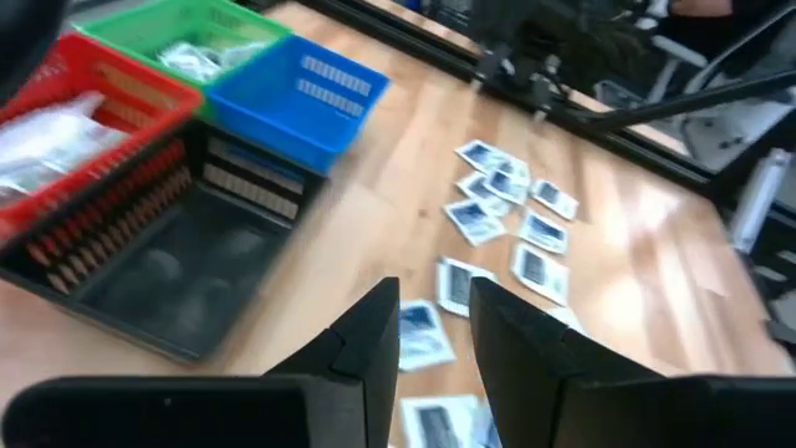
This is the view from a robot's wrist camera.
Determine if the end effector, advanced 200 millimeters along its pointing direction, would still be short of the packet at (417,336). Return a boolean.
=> false
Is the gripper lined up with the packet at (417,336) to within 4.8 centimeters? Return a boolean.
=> false
